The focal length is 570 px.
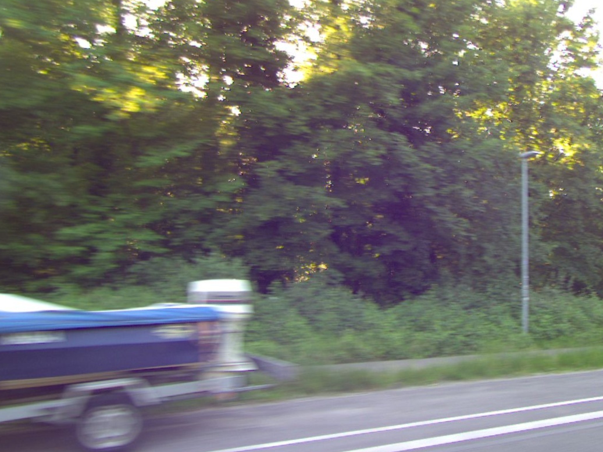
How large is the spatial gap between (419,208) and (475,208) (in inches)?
82.5

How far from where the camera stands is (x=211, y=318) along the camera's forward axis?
19.4 ft

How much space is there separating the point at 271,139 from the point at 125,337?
12892 millimetres

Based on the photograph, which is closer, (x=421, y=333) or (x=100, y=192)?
(x=421, y=333)

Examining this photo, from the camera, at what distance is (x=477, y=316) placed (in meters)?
15.5

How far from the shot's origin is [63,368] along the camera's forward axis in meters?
5.30

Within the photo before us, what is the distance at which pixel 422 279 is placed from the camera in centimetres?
2116

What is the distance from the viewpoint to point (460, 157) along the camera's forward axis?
54.6ft

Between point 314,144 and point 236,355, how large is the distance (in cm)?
984

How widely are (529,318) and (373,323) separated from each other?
5.65 meters

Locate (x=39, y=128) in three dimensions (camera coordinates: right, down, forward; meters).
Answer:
(-6.57, -2.34, 15.38)

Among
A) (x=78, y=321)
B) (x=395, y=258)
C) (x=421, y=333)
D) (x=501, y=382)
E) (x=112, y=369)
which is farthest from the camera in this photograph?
(x=395, y=258)

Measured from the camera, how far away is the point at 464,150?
16532 millimetres

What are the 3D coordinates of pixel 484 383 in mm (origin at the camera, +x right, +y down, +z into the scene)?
(2870, 2356, 8600)

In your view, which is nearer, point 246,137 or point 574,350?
point 574,350

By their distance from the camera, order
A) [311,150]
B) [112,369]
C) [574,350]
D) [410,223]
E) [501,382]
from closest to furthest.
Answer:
[112,369] → [501,382] → [574,350] → [311,150] → [410,223]

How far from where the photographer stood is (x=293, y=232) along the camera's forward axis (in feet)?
53.6

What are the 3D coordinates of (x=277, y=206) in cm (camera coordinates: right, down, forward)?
(-60, -50, 1548)

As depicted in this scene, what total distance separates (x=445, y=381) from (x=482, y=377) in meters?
0.96

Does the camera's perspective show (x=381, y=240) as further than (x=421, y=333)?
Yes

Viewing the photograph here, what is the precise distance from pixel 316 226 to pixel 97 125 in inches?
244

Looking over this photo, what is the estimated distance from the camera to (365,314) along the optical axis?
14136 mm

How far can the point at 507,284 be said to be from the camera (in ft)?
60.7
